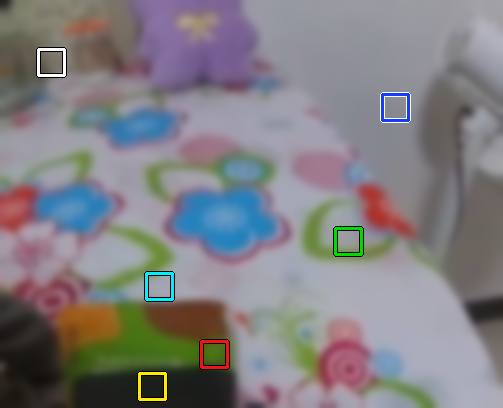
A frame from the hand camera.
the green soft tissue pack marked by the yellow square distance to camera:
11.0 cm
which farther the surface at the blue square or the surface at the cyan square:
the surface at the blue square
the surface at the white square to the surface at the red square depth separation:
48.1 cm
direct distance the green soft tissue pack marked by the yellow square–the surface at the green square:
21.0 cm
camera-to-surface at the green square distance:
29.9 cm
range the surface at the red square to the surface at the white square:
60.1 cm
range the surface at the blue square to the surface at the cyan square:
62.4 cm
